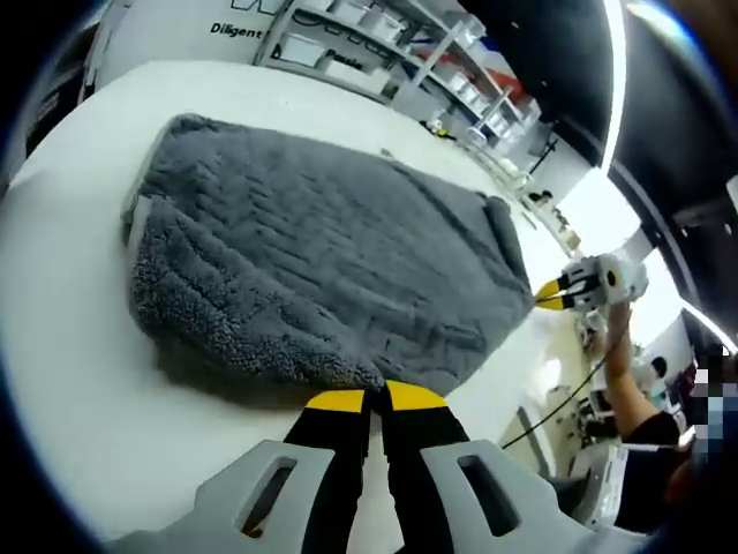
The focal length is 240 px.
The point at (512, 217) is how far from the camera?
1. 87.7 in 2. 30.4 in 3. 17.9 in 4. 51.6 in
2.
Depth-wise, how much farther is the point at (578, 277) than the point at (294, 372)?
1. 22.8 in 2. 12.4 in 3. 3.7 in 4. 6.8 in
4.
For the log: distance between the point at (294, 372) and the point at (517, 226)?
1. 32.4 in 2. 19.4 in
1.
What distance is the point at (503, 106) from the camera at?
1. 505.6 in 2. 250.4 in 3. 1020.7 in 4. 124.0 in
4.
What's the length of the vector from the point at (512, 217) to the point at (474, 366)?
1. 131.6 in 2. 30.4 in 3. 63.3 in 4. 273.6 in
2.
